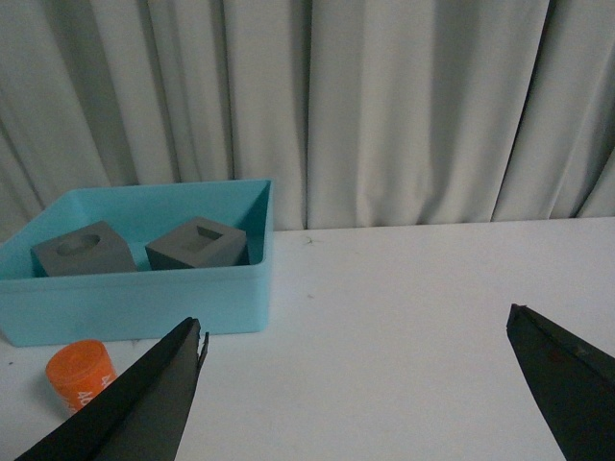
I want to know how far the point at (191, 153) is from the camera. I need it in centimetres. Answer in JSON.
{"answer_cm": 56.9}
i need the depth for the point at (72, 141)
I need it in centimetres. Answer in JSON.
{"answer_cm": 55.5}
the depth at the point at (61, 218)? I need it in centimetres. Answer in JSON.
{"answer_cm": 54.8}
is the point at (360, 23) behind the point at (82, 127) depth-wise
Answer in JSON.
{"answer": false}
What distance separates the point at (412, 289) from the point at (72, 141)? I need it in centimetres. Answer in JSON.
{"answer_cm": 53.0}
